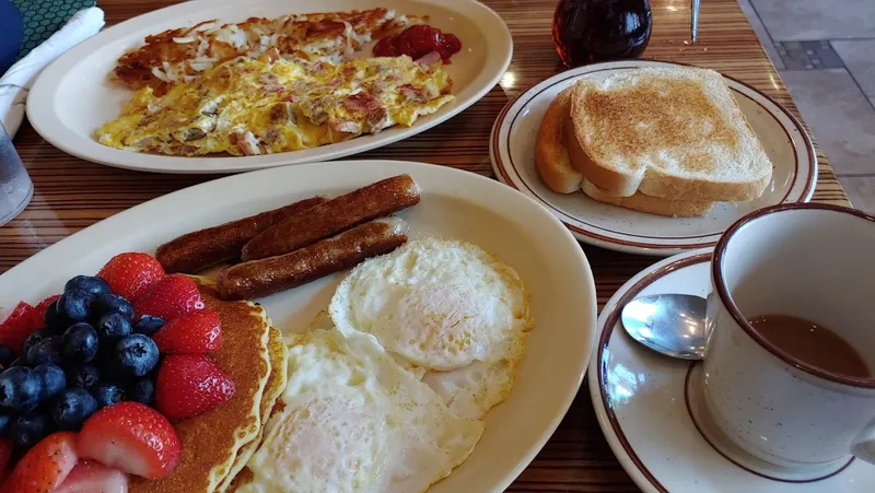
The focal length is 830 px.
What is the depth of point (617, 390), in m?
0.329
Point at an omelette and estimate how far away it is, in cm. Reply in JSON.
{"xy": [279, 107], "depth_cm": 50.9}
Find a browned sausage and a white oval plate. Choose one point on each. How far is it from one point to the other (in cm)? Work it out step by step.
Browned sausage: pixel (311, 260), depth ≈ 40.8 cm
White oval plate: pixel (630, 221), depth ≈ 43.4 cm
Gap across the image ≈ 16.5 cm
Depth gap = 43.4 - 40.8 = 2.6 cm
Straight-line distance = √(gap across the image² + depth gap²) = √(16.5² + 2.6²) = 16.7 cm
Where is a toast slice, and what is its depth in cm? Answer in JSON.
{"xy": [666, 137], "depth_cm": 45.9}
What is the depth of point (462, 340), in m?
0.375
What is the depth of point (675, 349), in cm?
34.1
